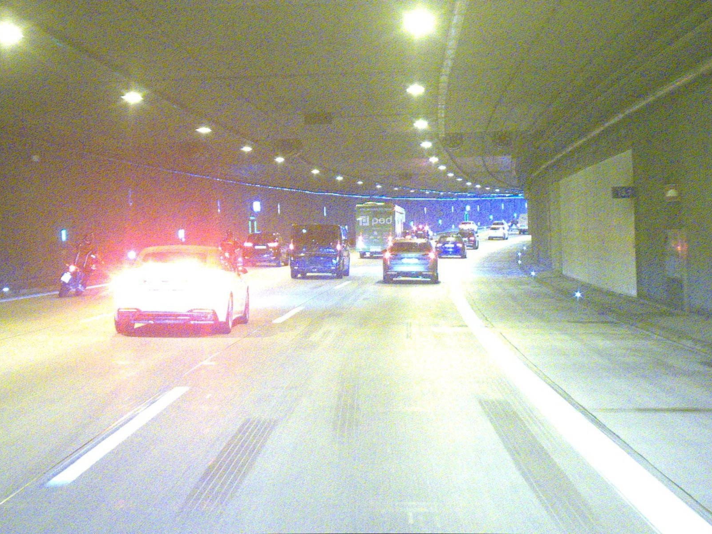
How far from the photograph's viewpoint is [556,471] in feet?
32.9

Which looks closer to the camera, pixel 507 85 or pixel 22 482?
pixel 22 482

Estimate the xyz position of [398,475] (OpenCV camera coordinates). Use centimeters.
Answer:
(27, 134, 991)

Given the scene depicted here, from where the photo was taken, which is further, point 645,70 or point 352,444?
point 645,70

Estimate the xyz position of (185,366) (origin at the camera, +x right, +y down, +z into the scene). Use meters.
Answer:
(-2.00, 1.16, 17.94)

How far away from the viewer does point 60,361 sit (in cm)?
1829

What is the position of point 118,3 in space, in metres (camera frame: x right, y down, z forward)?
(-3.50, -3.86, 22.50)

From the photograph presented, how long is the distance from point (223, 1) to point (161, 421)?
452 inches

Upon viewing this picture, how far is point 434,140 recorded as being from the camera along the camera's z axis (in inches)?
2228

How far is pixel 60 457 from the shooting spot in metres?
10.6

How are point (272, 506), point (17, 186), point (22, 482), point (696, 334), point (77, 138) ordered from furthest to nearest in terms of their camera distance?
point (77, 138)
point (17, 186)
point (696, 334)
point (22, 482)
point (272, 506)

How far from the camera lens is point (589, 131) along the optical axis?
42.5m

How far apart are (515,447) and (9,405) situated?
4987 mm

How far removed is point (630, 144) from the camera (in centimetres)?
3591

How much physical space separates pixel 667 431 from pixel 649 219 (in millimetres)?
21416

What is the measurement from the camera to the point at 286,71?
108 feet

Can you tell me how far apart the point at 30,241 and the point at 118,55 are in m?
15.4

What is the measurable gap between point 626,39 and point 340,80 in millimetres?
8307

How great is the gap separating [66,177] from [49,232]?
9.23 feet

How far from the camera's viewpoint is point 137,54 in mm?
29011

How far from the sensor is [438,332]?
80.7 feet

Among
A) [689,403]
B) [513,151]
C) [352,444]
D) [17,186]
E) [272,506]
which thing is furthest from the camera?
[513,151]

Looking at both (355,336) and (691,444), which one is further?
(355,336)
